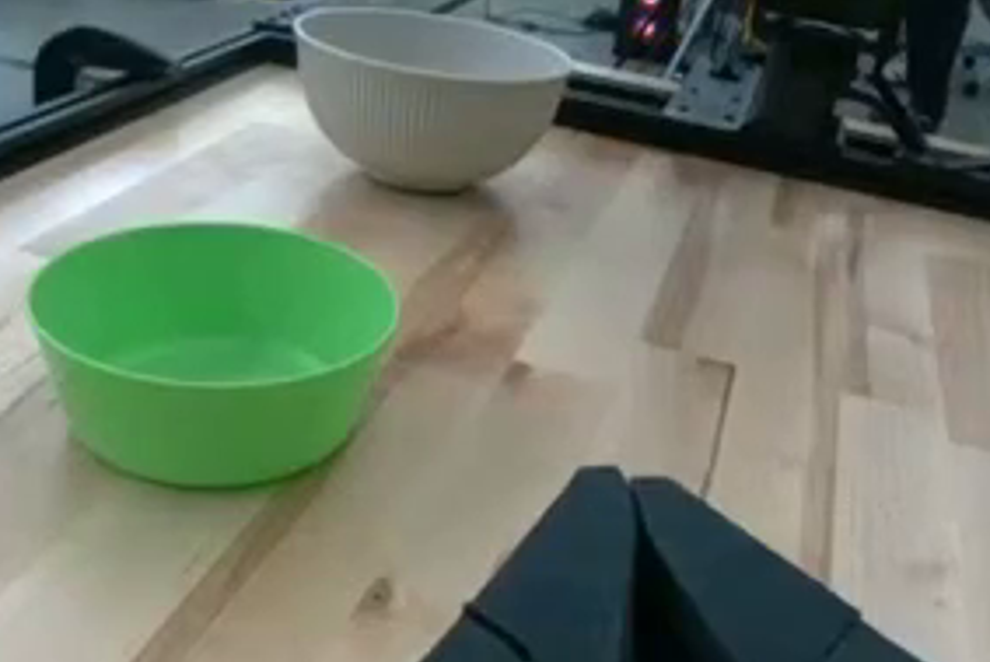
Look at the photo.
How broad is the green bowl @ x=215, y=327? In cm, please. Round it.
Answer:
about 10 centimetres
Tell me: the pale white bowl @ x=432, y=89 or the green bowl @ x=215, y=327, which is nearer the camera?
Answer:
the green bowl
